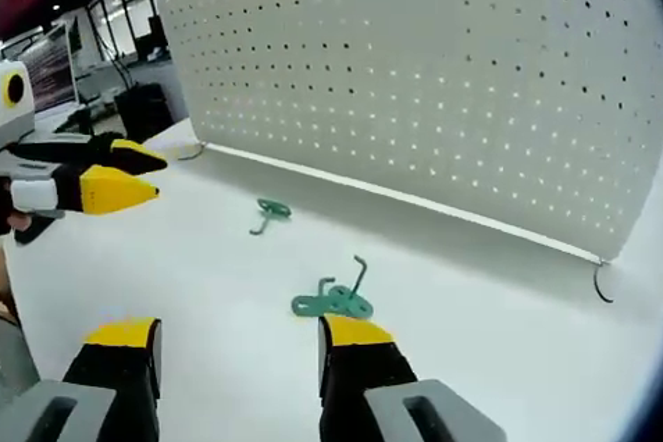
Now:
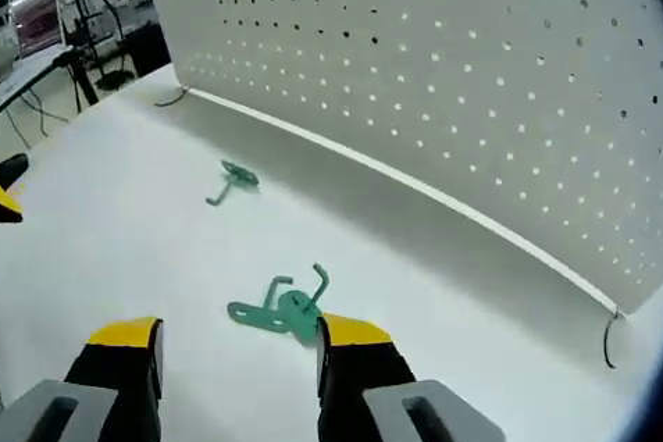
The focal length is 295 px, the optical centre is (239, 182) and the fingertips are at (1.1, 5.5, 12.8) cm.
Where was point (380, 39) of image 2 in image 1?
[376, 92]
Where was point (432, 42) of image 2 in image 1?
[414, 89]
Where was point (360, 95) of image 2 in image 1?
[363, 137]
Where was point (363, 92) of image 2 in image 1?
[365, 134]
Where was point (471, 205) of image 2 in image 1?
[463, 208]
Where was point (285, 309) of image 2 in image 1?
[336, 297]
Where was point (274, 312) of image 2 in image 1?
[329, 298]
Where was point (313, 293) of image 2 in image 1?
[354, 281]
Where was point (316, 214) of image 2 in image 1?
[344, 232]
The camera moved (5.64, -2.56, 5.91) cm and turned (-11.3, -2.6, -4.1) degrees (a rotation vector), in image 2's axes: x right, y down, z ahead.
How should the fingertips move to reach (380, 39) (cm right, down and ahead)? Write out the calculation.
Match in image 1: (376, 92)
Lens distortion: large, but it has little effect on this depth
Corrected for the turn = (376, 92) rotated by (11.3, 2.6, 4.1) degrees = (414, 32)
Disparity in x = 414 − 380 = 34 px
Pixels from centre = 414 − 239 = 175 px
Depth = (focal length × move right − pixels from centre × move ahead) / disparity = (295 × 5.64 − 175 × 5.91) / 34 = (1663.8 − 1034.25) / 34 = 629.55 / 34 = 18.5 cm
Right of the camera ≈ 10.6 cm
Down from the camera ≈ -10.8 cm
Offset = (right, down, depth) − fingertips = (10.6, -10.8, 18.5) − (1.1, 5.5, 12.8) = (9.5, -16.3, 5.7) cm
Is that point where the fingertips would close? no
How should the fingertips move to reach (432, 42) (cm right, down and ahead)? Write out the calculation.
Match in image 1: (414, 89)
Lens distortion: too large to triangulate
Depth ≈ 15.4 cm
Right of the camera ≈ 13.4 cm
Down from the camera ≈ -9.7 cm
Offset = (right, down, depth) − fingertips = (13.4, -9.7, 15.4) − (1.1, 5.5, 12.8) = (12.3, -15.2, 2.6) cm
Is that point where the fingertips would close? no
